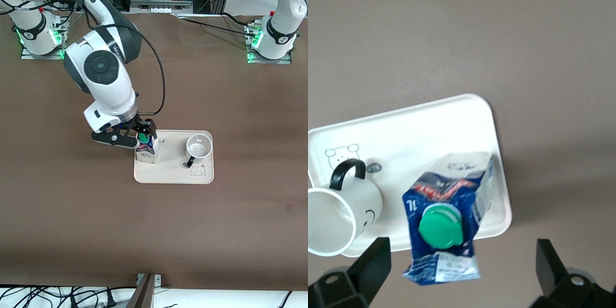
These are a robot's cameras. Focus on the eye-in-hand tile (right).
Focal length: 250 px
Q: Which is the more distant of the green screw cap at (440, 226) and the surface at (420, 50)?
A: the surface at (420, 50)
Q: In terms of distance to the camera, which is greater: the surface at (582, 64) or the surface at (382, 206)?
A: the surface at (382, 206)
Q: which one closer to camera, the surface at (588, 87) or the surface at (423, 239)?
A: the surface at (423, 239)
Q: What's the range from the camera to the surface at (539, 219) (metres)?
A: about 0.377 m
